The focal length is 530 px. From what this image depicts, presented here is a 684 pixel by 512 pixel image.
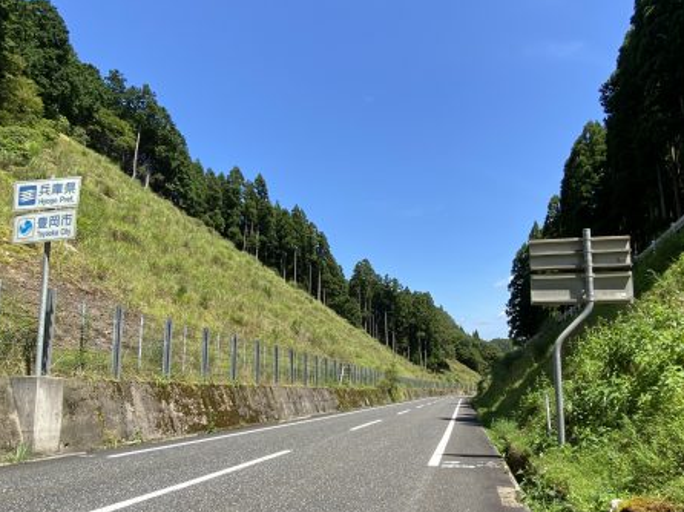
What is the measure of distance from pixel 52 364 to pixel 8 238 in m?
11.1

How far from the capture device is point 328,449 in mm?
9214

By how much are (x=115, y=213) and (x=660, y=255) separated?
28.8 meters

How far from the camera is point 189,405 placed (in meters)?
13.6

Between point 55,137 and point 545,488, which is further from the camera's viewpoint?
point 55,137

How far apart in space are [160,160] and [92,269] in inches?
1776

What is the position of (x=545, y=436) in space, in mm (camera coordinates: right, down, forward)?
(3706, 3284, 9092)

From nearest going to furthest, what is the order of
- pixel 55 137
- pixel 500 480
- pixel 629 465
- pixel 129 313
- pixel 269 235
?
1. pixel 629 465
2. pixel 500 480
3. pixel 129 313
4. pixel 55 137
5. pixel 269 235

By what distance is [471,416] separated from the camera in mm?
22576

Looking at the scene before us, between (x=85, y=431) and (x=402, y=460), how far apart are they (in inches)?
230

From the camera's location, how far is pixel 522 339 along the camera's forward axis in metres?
53.1

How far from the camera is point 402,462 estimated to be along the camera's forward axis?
8087mm

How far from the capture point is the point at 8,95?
127 ft

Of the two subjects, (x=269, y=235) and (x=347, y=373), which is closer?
(x=347, y=373)

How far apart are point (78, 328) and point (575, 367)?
13892 millimetres

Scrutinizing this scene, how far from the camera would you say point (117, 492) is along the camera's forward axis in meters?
5.39

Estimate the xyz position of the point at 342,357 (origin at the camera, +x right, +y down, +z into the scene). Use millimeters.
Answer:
(172, 8260, 41823)

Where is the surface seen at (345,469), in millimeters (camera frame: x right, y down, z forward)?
(67, 2982, 7122)

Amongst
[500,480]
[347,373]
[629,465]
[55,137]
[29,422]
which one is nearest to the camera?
[629,465]

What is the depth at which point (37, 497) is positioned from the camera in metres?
5.18

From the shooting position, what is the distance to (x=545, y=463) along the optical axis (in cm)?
660

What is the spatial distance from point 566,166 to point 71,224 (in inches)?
1354

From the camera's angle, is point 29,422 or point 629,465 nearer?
point 629,465
